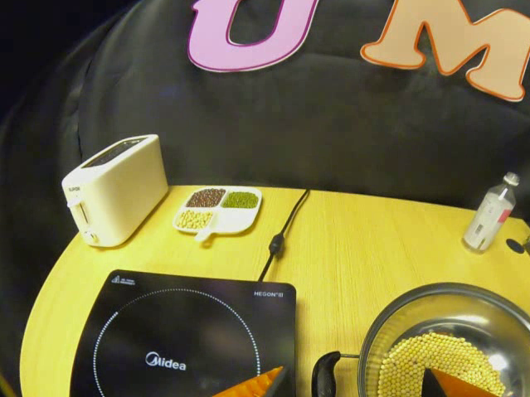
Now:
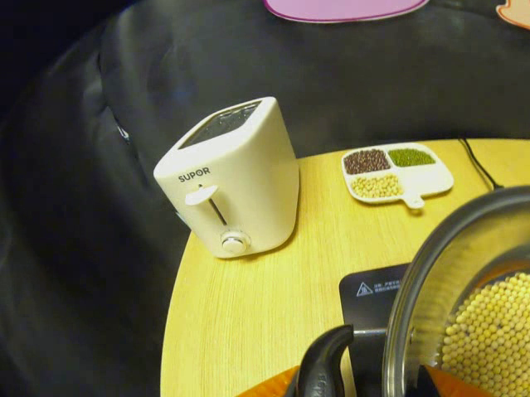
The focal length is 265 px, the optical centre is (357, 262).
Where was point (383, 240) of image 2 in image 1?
[170, 259]
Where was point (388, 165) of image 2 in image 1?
[216, 204]
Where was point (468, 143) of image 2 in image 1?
[308, 194]
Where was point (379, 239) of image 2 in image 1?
[169, 257]
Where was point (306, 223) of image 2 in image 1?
[140, 235]
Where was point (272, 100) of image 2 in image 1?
[154, 138]
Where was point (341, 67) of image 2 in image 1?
[214, 116]
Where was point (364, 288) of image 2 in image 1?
[117, 279]
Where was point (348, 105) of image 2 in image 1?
[214, 149]
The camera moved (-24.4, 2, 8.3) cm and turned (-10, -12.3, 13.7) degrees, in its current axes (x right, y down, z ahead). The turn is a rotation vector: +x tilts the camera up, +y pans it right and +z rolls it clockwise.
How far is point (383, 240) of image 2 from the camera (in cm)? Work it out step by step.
Same point in image 1: (170, 259)
Lens distortion: too large to triangulate
Estimated depth ≈ 30.5 cm
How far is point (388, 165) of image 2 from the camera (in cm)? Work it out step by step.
Same point in image 1: (216, 204)
Lens distortion: too large to triangulate
Estimated depth ≈ 37.3 cm
